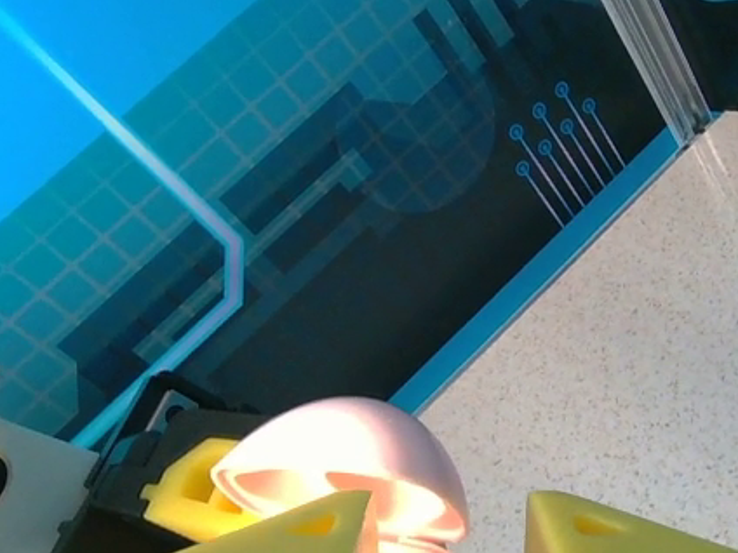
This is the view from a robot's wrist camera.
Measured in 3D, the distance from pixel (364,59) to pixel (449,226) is 20.4 centimeters.
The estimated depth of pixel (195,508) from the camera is 14.1 centimeters.
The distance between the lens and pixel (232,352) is 72.5 centimeters.
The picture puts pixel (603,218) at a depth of 77.8 centimeters.
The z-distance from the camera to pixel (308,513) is 8.4 centimeters.
